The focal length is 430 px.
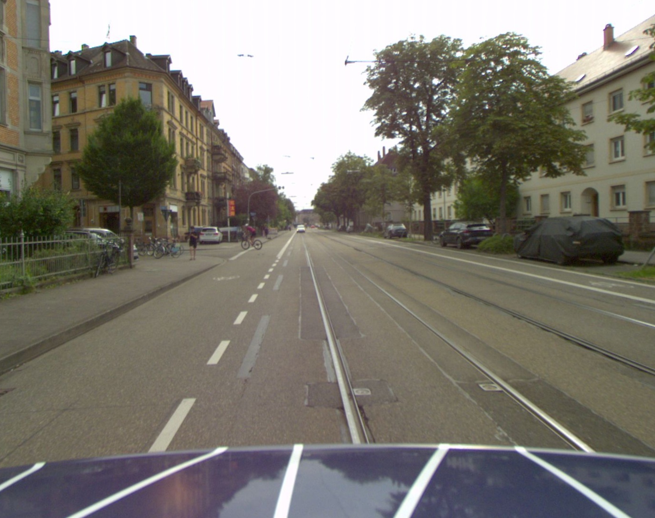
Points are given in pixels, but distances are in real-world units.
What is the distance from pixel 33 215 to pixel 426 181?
84.1ft

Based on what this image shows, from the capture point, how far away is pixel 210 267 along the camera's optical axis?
690 inches

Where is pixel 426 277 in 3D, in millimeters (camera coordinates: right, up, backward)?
(2911, -519, -13084)

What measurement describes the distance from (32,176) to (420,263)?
17228mm

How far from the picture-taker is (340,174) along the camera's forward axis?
70951 mm

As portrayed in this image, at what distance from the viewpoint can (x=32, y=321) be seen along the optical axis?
7.40 meters

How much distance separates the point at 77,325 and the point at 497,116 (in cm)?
1900

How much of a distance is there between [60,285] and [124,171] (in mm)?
16441

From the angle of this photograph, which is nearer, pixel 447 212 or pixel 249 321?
pixel 249 321

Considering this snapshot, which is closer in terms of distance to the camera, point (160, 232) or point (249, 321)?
point (249, 321)

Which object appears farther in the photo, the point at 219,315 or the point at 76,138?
the point at 76,138

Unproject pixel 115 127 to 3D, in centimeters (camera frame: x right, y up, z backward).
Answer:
(-1164, 718, -2244)

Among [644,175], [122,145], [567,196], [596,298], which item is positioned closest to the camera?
[596,298]

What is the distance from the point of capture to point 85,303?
9086 mm

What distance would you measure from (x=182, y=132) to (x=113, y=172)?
23.4m

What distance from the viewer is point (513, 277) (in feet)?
42.7

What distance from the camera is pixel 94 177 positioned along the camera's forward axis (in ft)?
72.0

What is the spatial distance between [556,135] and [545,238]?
582 centimetres

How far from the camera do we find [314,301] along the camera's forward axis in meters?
9.46

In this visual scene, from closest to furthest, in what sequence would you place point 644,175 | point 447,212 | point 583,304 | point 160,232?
point 583,304 < point 644,175 < point 160,232 < point 447,212

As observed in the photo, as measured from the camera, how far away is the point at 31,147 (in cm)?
1806

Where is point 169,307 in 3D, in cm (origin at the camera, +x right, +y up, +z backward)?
(-352, -105, -944)

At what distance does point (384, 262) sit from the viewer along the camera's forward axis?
1834 cm
